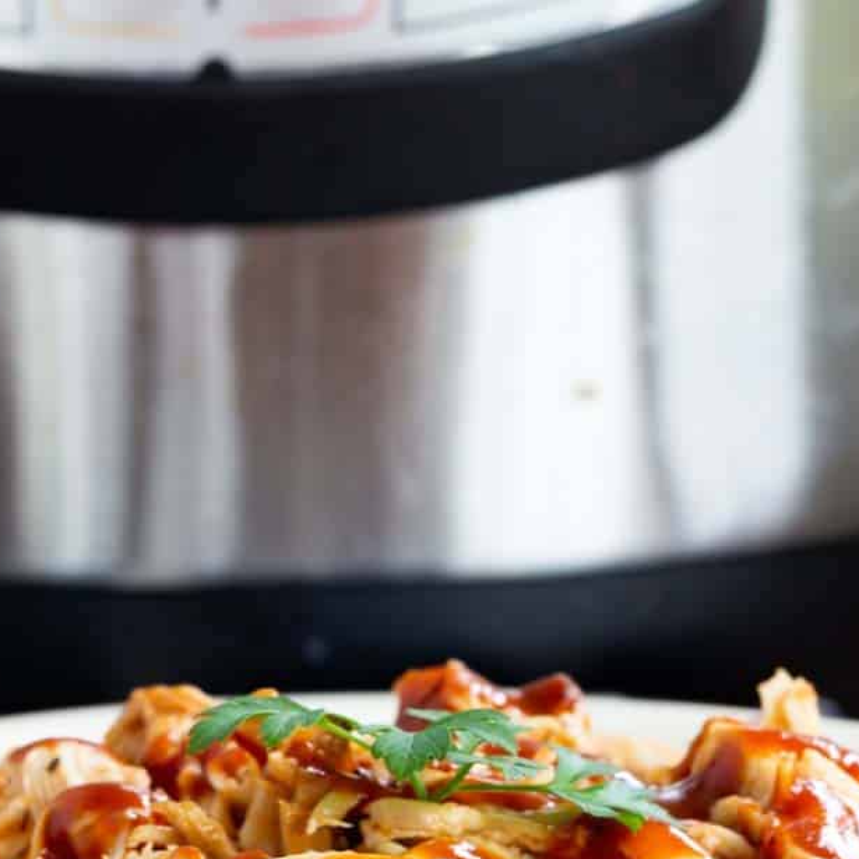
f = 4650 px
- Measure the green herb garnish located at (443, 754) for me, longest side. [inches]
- roughly 2.2 in
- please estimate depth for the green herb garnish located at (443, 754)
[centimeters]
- roughly 56.2 cm
